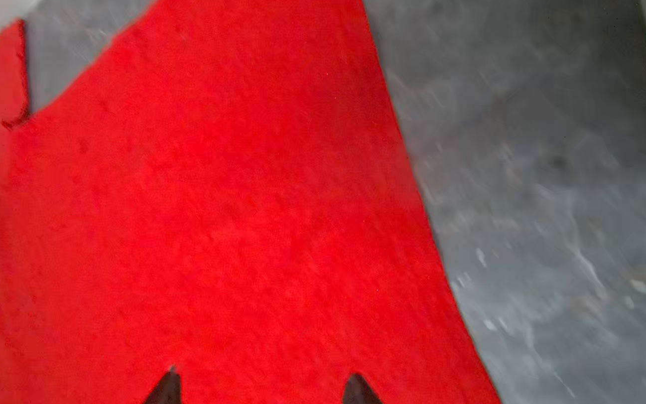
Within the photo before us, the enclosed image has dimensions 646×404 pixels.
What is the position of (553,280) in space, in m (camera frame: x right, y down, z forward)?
(0.102, 0.033, 0.173)

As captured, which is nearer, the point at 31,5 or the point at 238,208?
the point at 238,208

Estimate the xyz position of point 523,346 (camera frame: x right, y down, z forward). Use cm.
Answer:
(9.1, 6.3, 17.7)

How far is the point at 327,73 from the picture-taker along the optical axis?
8.22 inches

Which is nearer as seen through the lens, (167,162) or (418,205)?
(418,205)

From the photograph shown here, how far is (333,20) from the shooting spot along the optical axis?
0.681ft

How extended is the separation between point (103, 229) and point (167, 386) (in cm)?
25.6

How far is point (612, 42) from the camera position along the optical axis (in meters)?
0.167

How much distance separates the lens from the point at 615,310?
167 millimetres

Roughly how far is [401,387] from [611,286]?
10.3 centimetres

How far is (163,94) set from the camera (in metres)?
0.255

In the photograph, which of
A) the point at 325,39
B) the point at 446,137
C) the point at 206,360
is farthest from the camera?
the point at 206,360

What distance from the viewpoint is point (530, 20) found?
176mm

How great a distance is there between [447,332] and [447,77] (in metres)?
0.123

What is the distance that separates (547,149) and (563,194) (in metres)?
0.020

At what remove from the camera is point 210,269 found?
23.7 centimetres

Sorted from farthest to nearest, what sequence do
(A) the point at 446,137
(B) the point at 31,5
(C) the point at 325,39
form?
1. (B) the point at 31,5
2. (C) the point at 325,39
3. (A) the point at 446,137

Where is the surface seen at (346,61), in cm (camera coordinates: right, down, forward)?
(1.2, -7.9, 20.5)

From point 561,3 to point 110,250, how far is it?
13.36 inches

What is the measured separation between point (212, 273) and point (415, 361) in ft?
0.459

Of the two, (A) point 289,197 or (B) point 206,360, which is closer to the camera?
(A) point 289,197

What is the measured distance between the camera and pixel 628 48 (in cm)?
16.5

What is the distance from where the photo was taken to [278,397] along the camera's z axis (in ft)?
0.715
